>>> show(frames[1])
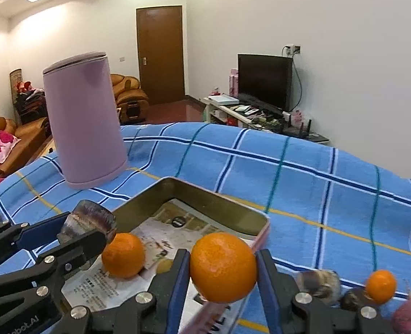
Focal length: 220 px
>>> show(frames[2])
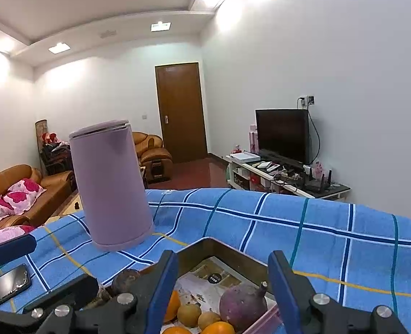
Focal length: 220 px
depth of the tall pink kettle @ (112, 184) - 35.8 centimetres
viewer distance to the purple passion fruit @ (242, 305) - 17.7 centimetres
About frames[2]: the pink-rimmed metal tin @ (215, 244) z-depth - 29.7 centimetres
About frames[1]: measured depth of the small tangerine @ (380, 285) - 13.7 centimetres
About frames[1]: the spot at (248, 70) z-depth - 195.5 centimetres
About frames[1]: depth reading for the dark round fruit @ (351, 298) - 13.3 centimetres
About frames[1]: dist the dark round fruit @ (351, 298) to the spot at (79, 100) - 42.5 centimetres
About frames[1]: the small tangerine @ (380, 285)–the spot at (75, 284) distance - 31.3 centimetres
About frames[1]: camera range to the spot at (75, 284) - 18.5 centimetres
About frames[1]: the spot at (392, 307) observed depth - 13.2 centimetres
